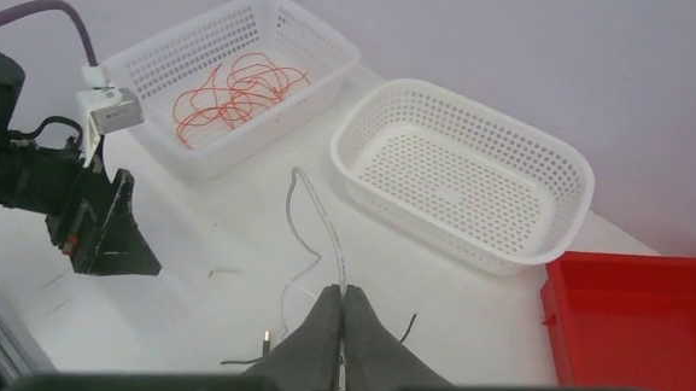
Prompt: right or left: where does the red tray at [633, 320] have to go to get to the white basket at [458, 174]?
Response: left

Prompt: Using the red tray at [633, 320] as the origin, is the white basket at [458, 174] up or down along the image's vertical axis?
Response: up

